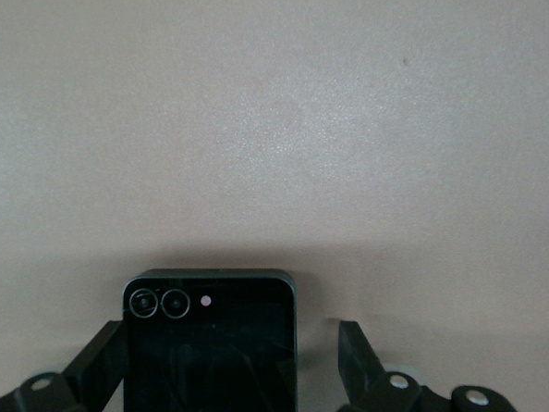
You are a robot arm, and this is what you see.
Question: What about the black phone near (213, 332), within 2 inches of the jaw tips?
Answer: Yes.

